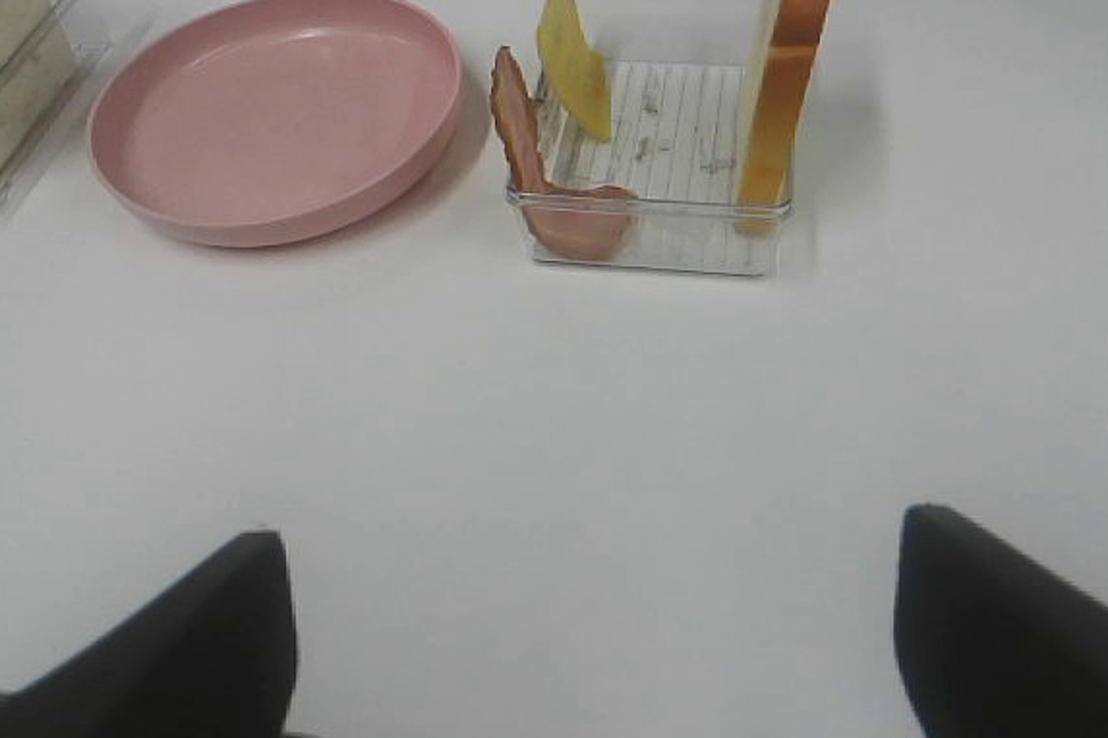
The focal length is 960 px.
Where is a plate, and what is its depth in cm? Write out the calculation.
Position in the image: (271, 109)
Edges: (104, 178), (460, 59)
Apparent size = sqrt((460 - 104)**2 + (178 - 59)**2) = 375 px
Actual size ~ 20.1 cm
Depth = focal length * actual size / apparent size = 960 * 20.1 / 375 = 51.5 cm
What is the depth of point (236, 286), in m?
0.49
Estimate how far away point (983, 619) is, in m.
0.10
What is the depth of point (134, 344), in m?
0.47
